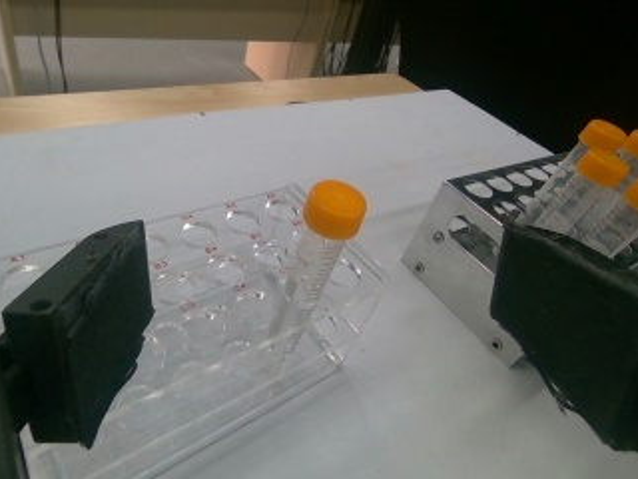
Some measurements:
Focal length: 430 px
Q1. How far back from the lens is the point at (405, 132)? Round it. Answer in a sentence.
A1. The depth is 0.50 metres.

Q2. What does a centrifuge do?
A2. It spins samples quickly to separate parts of different densities.

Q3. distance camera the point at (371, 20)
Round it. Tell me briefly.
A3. Around 1.46 metres.

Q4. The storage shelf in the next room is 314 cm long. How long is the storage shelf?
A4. 314 cm

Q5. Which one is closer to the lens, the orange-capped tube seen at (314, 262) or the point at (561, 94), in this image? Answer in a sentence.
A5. The orange-capped tube seen at (314, 262) is nearer.

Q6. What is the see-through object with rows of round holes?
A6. It is a clear rack for holding tubes.

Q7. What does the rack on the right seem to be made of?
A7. Shiny metal

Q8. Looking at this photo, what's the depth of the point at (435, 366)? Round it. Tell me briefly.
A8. Close to 0.27 metres.

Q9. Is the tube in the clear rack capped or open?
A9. Capped

